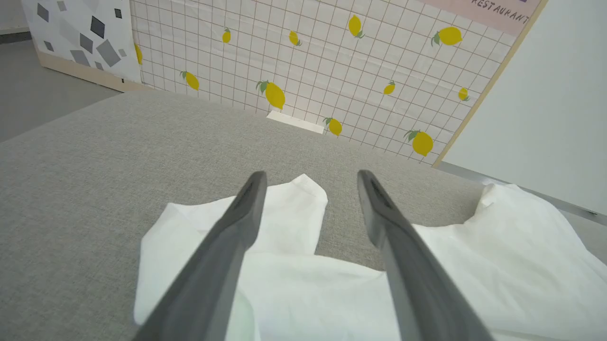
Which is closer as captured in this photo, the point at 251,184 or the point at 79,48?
the point at 251,184

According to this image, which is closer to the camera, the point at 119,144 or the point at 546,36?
the point at 119,144

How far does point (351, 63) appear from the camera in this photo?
77.4 cm

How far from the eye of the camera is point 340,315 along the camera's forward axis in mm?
152

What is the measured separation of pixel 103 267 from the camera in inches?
6.07

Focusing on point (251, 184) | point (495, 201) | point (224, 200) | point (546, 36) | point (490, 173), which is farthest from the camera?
point (490, 173)

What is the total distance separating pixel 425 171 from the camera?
373 mm

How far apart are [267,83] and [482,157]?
1.016 m

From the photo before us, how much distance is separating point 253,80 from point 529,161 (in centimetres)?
125.7

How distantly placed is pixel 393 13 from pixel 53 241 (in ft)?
2.788

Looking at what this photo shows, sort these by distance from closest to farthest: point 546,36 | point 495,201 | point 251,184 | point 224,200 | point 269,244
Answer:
point 251,184, point 269,244, point 224,200, point 495,201, point 546,36

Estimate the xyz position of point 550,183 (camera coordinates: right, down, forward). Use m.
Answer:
(1.183, 0.103, 1.050)

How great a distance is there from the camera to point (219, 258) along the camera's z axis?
0.067 metres

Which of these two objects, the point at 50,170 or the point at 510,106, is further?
the point at 510,106

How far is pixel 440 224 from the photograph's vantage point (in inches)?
10.44

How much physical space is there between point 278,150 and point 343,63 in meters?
0.588

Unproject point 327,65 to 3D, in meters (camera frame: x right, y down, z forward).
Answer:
(0.086, -0.332, 0.791)

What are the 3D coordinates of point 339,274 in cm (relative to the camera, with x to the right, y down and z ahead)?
(2.8, 8.5, 17.3)

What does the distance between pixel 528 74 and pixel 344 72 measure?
0.712 meters

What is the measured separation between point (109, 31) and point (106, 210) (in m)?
1.037

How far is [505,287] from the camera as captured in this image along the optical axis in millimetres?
178

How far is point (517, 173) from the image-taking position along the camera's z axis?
105.6cm

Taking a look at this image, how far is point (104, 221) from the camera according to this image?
0.181m
